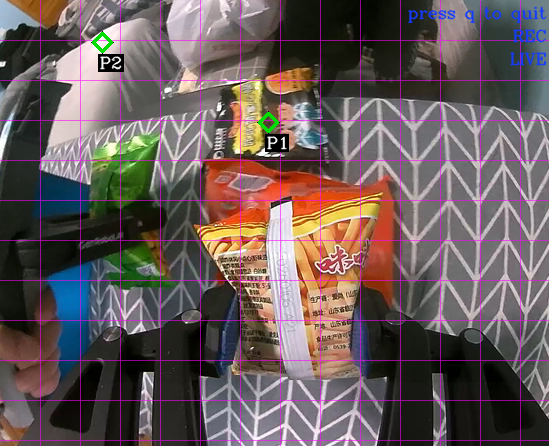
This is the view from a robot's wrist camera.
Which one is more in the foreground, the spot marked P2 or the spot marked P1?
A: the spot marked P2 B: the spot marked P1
B
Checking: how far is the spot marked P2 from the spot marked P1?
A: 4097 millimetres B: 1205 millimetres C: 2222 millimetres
B
